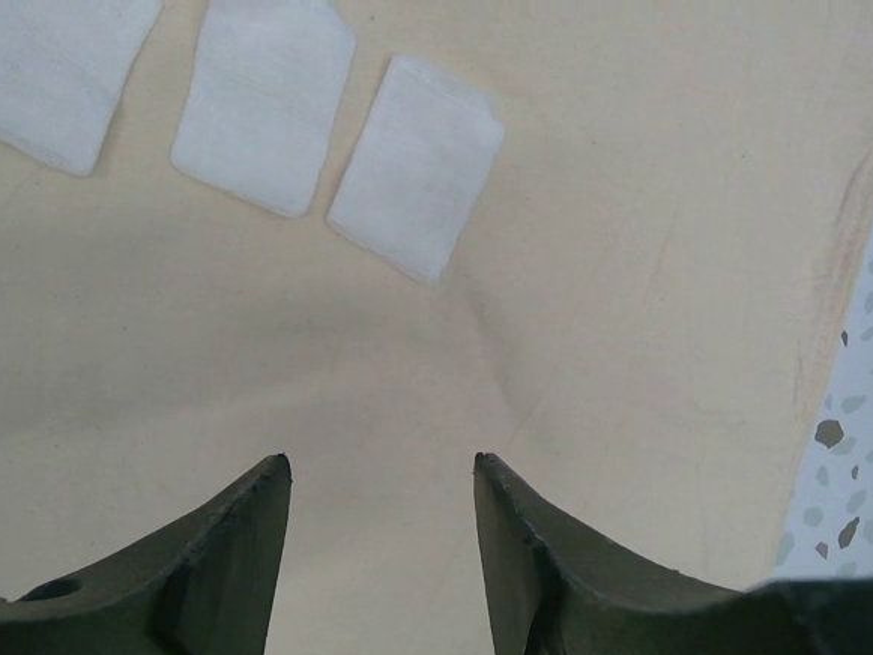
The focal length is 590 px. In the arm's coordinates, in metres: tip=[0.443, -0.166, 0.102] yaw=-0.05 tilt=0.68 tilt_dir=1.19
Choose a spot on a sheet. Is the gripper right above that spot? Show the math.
Sheet: pixel (140, 334)
Where the gripper would land: (335, 387)
Error right in the image: about -0.067 m
Error up in the image: about 0.023 m
Image right, in the arm's axes = (cos(yaw), sin(yaw)) = (cos(-0.05), sin(-0.05)) = (0.999, -0.050)
Image up, in the arm's axes = (-sin(yaw), cos(yaw)) = (0.050, 0.999)
Move = error right * image right + error up * image up = -0.067 * (0.999, -0.050) + 0.023 * (0.050, 0.999) = (-0.066, 0.026) m
Target = tip + move = (0.443, -0.166) + (-0.066, 0.026) = (0.377, -0.140) m
Length of the move = sqrt((-0.066)^2 + 0.026^2) = 0.071 m
Lined up (within 0.02 m)? 0.071 >= 0.02, so no
